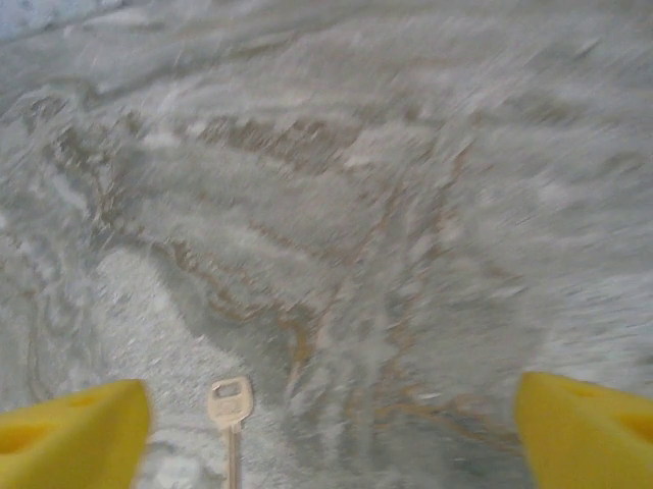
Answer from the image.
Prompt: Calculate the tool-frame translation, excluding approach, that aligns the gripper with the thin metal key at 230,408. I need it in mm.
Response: To center the thin metal key at 230,408 on the tool axis, the gripper moves 49 mm to the left and 85 mm down.

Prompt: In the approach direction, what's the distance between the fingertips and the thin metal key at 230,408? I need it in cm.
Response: The thin metal key at 230,408: 7.4 cm.

